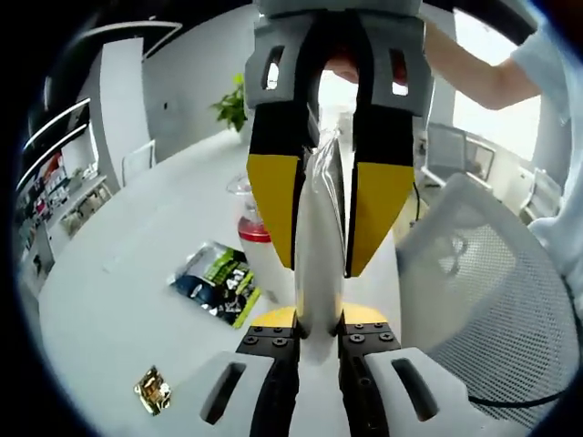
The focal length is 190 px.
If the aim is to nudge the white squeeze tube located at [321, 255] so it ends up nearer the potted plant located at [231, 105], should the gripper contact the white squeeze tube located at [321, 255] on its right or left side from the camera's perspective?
right
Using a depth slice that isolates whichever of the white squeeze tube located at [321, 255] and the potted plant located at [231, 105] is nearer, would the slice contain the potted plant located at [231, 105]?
no
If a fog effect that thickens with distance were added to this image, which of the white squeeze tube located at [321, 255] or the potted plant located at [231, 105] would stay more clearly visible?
the white squeeze tube
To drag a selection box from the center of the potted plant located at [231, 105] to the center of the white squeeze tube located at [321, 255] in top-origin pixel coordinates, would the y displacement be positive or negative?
positive
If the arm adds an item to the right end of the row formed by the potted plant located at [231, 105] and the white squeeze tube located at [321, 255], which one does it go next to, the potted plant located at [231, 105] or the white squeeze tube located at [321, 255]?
the white squeeze tube
